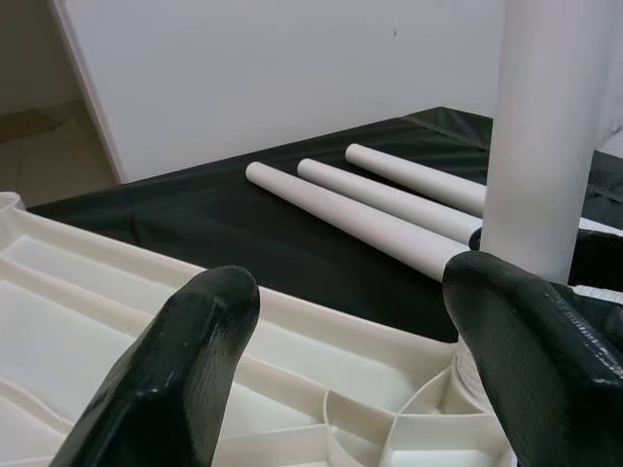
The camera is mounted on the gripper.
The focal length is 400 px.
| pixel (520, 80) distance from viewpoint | 14.6 cm. |
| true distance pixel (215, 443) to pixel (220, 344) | 2.1 cm. |
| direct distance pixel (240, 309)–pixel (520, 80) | 13.3 cm. |
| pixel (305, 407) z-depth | 22.7 cm. |
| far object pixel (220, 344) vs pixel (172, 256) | Pixel (172, 256). |
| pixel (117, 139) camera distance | 57.2 cm. |
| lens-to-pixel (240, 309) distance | 8.4 cm. |
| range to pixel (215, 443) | 7.7 cm. |
